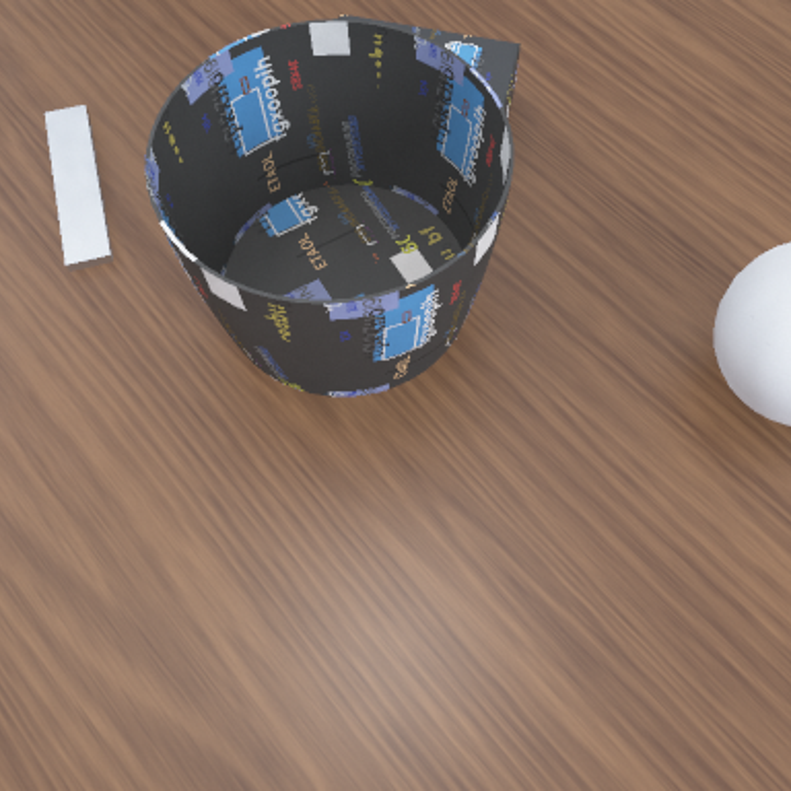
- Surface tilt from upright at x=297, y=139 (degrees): 8 deg
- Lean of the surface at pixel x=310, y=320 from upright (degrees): 3 deg
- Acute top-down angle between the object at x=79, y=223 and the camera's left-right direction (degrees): 74 deg
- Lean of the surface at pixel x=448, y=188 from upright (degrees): 9 deg
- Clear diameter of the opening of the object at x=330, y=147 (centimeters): 12 centimeters
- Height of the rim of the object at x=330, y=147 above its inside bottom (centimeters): 8 centimeters
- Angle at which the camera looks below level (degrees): 64 deg
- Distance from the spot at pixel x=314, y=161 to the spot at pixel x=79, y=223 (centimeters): 10 centimeters
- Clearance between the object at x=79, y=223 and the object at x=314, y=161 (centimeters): 5 centimeters
